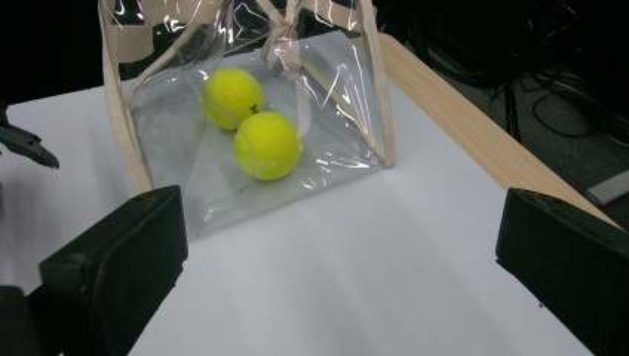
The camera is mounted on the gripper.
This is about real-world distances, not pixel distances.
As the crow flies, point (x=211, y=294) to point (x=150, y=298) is 8.4 in.
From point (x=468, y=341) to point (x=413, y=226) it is 4.1 in.
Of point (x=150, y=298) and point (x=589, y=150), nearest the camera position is point (x=150, y=298).
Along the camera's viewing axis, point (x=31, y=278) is 10.5 in out.
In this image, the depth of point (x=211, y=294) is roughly 10.5 in.
